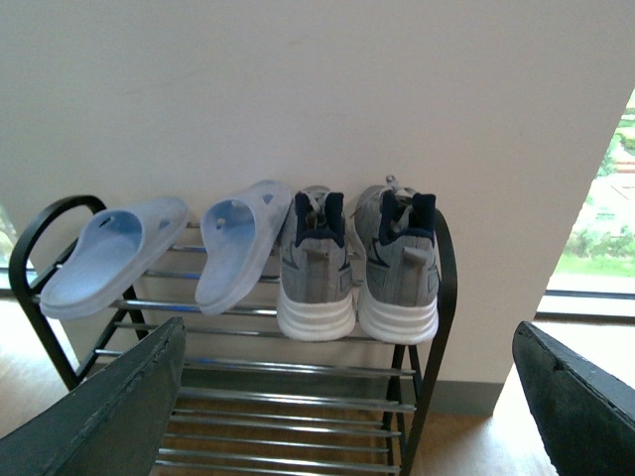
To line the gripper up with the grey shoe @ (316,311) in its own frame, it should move 0.010 meters left and 0.175 meters down.
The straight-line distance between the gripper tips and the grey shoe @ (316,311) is 0.279 meters.
